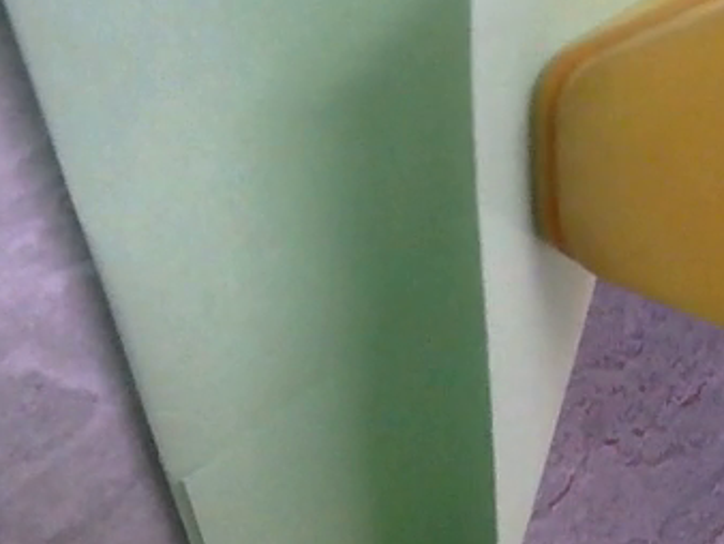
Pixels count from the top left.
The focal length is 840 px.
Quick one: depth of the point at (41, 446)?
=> 0.065 m
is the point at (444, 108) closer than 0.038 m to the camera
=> No
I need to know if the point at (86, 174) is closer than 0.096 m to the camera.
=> Yes
